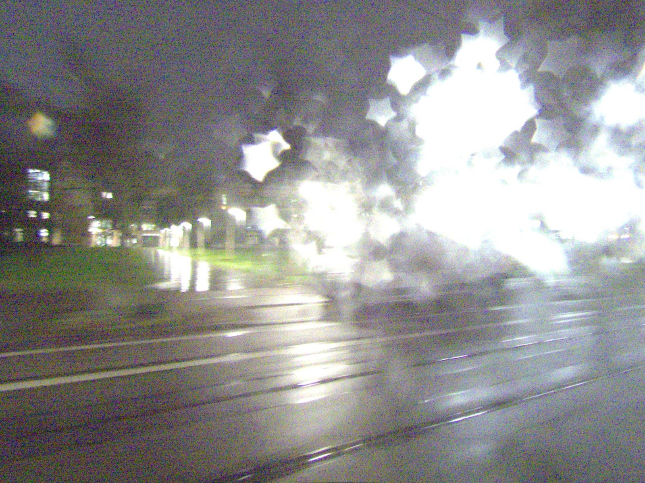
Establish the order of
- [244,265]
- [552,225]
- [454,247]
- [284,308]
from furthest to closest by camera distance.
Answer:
[552,225] > [244,265] > [454,247] > [284,308]

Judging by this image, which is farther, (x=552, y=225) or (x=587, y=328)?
(x=552, y=225)

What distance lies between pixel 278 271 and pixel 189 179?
2393cm

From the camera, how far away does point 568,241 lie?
26.3 meters

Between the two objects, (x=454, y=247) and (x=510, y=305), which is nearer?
(x=510, y=305)

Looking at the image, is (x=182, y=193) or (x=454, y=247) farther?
(x=182, y=193)

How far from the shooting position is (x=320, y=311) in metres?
9.29

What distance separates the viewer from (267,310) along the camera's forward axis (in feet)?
30.7

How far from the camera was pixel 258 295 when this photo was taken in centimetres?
1102

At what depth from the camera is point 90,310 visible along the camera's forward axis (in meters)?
8.19

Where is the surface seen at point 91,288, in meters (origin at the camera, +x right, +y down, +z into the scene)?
(-6.48, 1.27, 11.49)

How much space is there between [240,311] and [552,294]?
10.4m

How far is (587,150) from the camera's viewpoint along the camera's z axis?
1639 cm

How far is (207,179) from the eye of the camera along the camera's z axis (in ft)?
109

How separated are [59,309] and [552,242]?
28.8 m

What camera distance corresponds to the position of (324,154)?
17421 mm

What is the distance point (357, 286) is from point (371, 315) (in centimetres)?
112

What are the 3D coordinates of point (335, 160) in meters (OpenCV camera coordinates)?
(0.57, -3.43, 17.57)

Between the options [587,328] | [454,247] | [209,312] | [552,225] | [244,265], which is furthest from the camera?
[552,225]

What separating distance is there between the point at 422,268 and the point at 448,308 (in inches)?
50.4

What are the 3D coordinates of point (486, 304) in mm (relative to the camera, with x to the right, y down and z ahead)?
(4434, 1626, 10486)

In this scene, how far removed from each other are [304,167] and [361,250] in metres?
8.71

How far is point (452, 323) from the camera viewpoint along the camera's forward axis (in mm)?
10834
